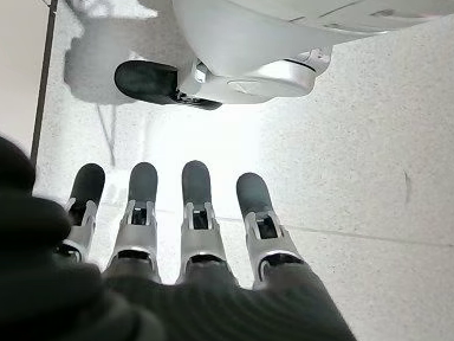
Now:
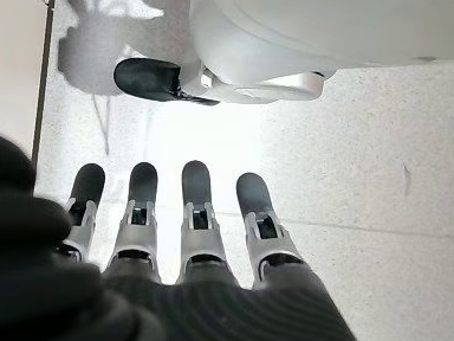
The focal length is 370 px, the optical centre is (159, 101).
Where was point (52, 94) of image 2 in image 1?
[53, 95]
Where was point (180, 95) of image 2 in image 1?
[179, 98]
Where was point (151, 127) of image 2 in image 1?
[151, 129]
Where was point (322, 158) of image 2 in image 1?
[321, 163]
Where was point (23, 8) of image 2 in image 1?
[24, 8]
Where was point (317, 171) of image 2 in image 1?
[317, 176]
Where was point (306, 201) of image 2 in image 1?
[306, 207]
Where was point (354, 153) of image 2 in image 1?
[354, 159]
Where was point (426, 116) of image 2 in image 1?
[426, 123]
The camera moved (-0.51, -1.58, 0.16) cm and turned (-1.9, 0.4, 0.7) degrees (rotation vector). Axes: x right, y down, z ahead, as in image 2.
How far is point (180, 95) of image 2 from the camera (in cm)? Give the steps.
Match in image 1: (179, 98)
Lens distortion: small
Corrected for the turn = (179, 98) rotated by (1.9, -0.4, -0.7) degrees = (176, 85)
Parallax in y = 85 - 95 = -10 px
Pixels from centre = 85 - 101 = -16 px
Depth = (focal length * move down - pixels from centre * move ahead) / parallax = (370 * (-1.58) - (-16) * 0.16) / (-10) = (-584.6 - (-2.56)) / (-10) = -582.04 / (-10) = 58.2 cm
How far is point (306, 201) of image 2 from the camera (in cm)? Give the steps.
Match in image 1: (306, 207)
Lens distortion: small
Corrected for the turn = (306, 207) rotated by (1.9, -0.4, -0.7) degrees = (303, 192)
Parallax in y = 192 - 201 = -9 px, too small to triangulate
Depth ~ 62.6 cm
